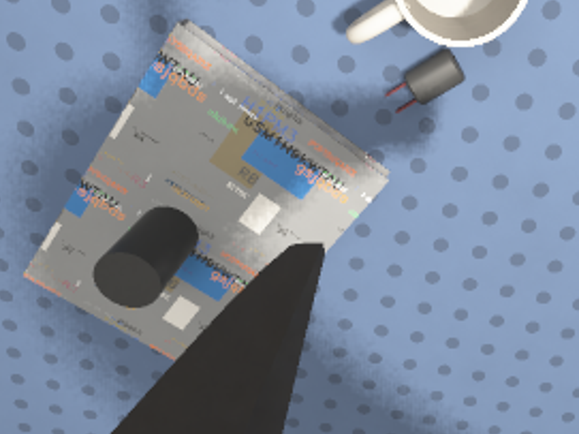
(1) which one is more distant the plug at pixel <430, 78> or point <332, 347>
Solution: Point <332, 347>
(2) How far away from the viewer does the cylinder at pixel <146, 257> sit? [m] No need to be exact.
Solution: 0.37 m
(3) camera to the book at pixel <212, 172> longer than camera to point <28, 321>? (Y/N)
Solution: N
